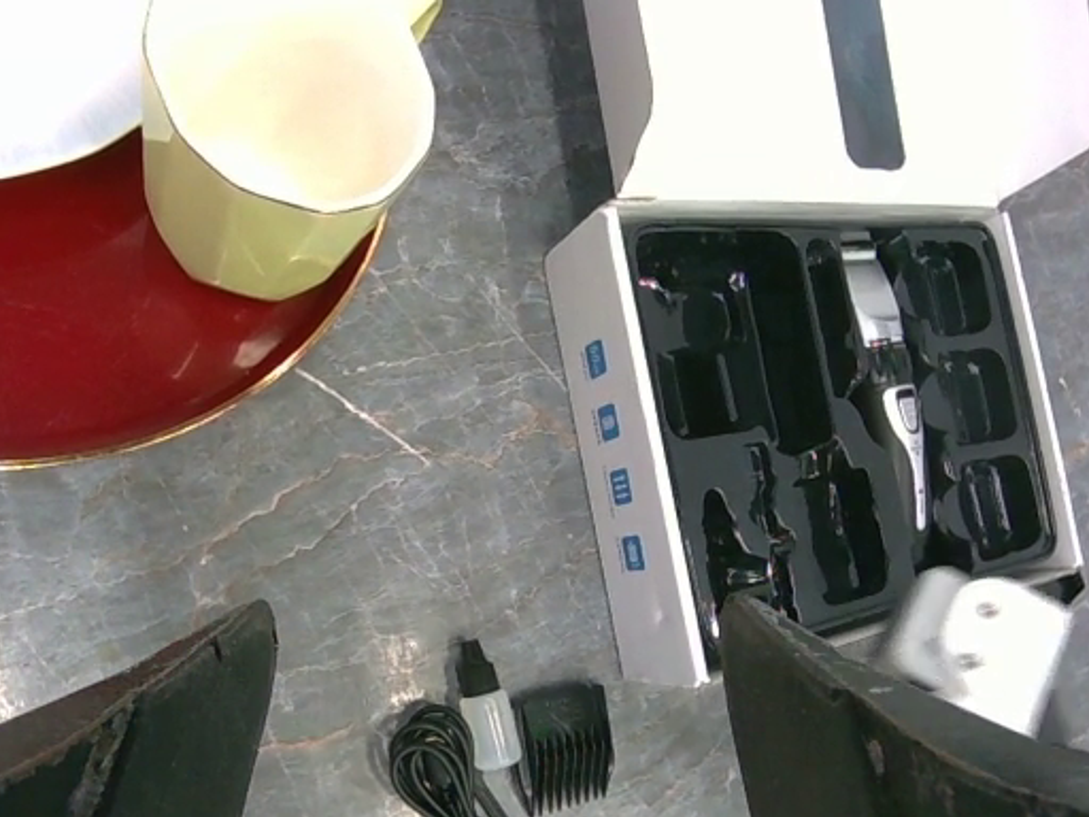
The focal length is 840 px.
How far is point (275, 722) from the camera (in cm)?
32.9
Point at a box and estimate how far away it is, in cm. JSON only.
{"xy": [775, 115], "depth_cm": 39.1}
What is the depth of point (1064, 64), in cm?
41.9
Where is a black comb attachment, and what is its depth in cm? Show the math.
Position in the image: (562, 718)
Edges: (552, 685), (571, 802)
Size in the image = √((571 - 552)² + (802 - 685)²) = 119 px
Actual size ≈ 5.4 cm
Distance = focal length × actual size / size in the image = 840 × 5.4 / 119 = 38.1 cm
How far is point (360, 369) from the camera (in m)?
0.360
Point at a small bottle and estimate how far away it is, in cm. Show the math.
Position in the image: (486, 707)
Edges: (467, 642), (502, 767)
Size in the image = √((502 - 467)² + (767 - 642)²) = 130 px
Actual size ≈ 5.4 cm
Distance = focal length × actual size / size in the image = 840 × 5.4 / 130 = 34.9 cm
